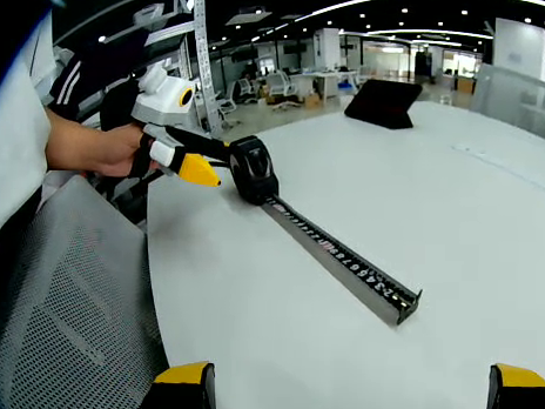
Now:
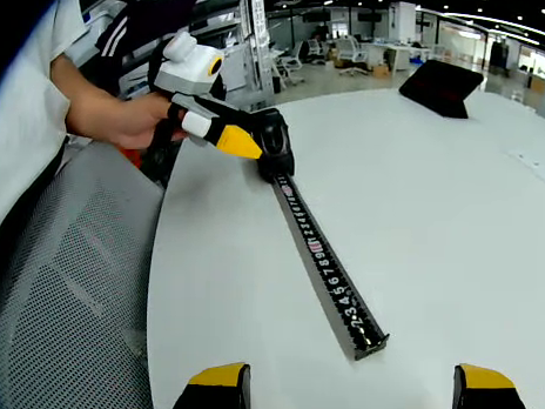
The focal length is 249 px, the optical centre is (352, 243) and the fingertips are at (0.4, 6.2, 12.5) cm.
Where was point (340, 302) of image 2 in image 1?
[368, 281]
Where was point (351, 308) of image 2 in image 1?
[380, 284]
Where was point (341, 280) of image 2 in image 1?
[361, 265]
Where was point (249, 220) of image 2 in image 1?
[247, 241]
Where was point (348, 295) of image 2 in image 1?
[372, 275]
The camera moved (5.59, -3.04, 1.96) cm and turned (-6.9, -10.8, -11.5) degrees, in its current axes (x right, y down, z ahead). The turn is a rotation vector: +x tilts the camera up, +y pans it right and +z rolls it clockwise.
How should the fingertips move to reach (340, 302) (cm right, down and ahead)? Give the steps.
Same point in image 1: (368, 281)
Lens distortion: small
Without the rotation = (368, 281) rotated by (6.9, 10.8, 11.5) degrees = (410, 259)
Disparity in x = 410 - 340 = 70 px
Pixels from centre = 410 - 352 = 58 px
Depth = (focal length * move right - pixels from centre * move ahead) / disparity = (249 * 5.59 - 58 * 1.96) / 70 = (1391.91 - 113.68) / 70 = 1278.23 / 70 = 18.3 cm
Right of the camera: about -0.9 cm
Down from the camera: about 4.5 cm
Offset = (right, down, depth) - fingertips = (-0.9, 4.5, 18.3) - (0.4, 6.2, 12.5) = (-1.3, -1.7, 5.8) cm
Between the fingers? no
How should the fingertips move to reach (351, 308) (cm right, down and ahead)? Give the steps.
Same point in image 1: (380, 284)
Lens distortion: small
Without the rotation = (380, 284) rotated by (6.9, 10.8, 11.5) degrees = (422, 264)
Disparity in x = 422 - 351 = 71 px
Pixels from centre = 422 - 352 = 70 px
Depth = (focal length * move right - pixels from centre * move ahead) / disparity = (249 * 5.59 - 70 * 1.96) / 71 = (1391.91 - 137.2) / 71 = 1254.71 / 71 = 17.7 cm
Right of the camera = (x - centre x) * depth / focal length = (351 - 352) * 17.7 / 249 = -0.1 cm
Down from the camera = (y - centre y) * depth / focal length = (308 - 243) * 17.7 / 249 = 4.6 cm
Offset = (right, down, depth) - fingertips = (-0.1, 4.6, 17.7) - (0.4, 6.2, 12.5) = (-0.5, -1.6, 5.2) cm
Between the fingers? no
